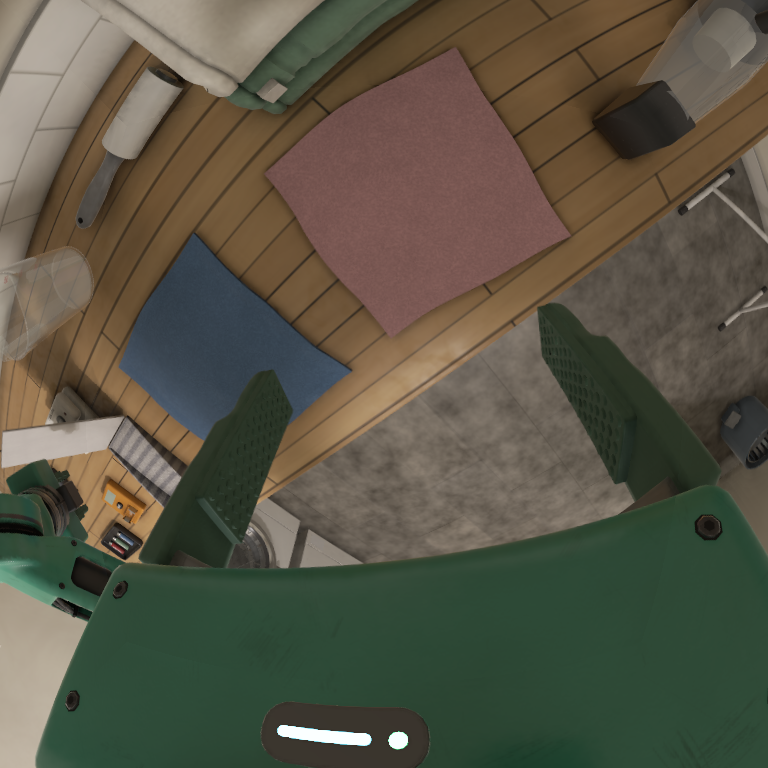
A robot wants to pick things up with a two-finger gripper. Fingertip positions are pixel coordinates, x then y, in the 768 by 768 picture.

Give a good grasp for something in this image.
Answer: [[620, 90], [669, 151]]

